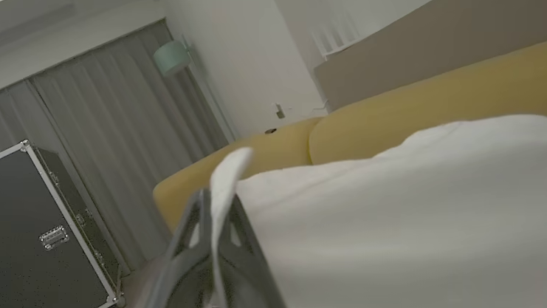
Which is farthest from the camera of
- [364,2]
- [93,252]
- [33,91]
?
[33,91]

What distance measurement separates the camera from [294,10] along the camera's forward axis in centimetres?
186.0

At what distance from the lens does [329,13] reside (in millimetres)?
1934

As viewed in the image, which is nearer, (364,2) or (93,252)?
(364,2)

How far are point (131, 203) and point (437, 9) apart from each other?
2.909 meters

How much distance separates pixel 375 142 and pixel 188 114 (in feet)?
8.642

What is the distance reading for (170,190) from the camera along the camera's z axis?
2583 mm

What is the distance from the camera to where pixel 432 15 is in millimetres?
1210

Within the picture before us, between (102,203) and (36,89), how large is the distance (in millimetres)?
1207

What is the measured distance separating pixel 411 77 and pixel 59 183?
2.157m

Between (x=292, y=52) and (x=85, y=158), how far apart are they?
226.4 centimetres

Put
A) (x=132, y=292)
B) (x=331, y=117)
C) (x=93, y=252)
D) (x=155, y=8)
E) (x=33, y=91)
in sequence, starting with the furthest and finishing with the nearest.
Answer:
(x=155, y=8) > (x=33, y=91) > (x=132, y=292) > (x=93, y=252) > (x=331, y=117)

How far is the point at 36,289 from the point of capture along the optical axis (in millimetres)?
1953

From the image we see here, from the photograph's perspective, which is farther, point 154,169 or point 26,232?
point 154,169

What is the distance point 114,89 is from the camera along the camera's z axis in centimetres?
328.3

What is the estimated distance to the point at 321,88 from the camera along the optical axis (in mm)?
1887

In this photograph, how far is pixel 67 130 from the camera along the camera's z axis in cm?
308.8

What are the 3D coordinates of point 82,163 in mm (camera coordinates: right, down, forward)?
(-1766, 83, 3115)

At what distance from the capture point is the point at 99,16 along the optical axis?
3227mm

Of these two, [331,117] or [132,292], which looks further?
[132,292]

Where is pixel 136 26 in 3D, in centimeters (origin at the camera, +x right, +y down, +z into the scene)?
(-131.5, -123.0, 335.8)

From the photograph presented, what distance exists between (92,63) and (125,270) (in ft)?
6.512

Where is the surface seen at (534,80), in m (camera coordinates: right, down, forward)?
(0.488, -0.137, 0.761)
